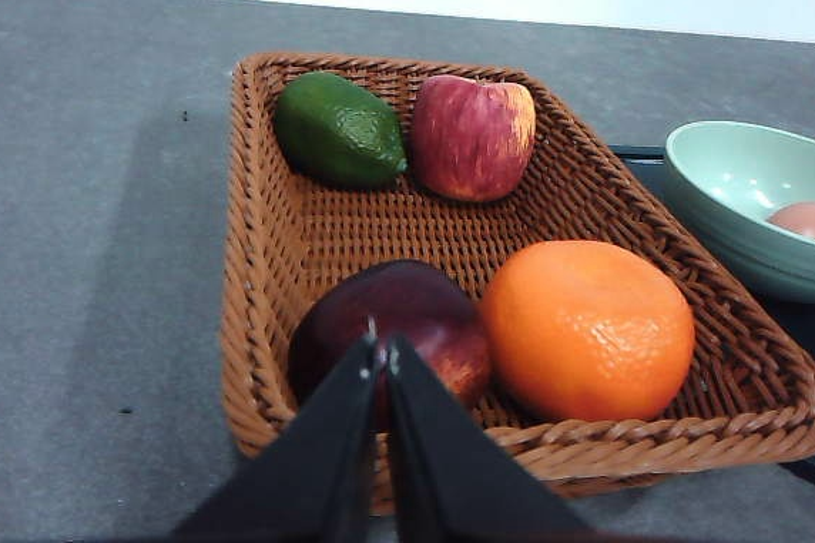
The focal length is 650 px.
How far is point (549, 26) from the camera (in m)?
0.760
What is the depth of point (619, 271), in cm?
23.8
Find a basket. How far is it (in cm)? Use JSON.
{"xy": [713, 422], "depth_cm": 19.4}
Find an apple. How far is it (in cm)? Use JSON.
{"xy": [472, 130], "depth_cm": 33.9}
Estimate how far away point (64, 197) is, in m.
0.351
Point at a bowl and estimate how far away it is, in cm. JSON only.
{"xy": [734, 173], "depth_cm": 41.4}
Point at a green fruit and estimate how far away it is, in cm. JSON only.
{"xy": [338, 133], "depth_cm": 34.7}
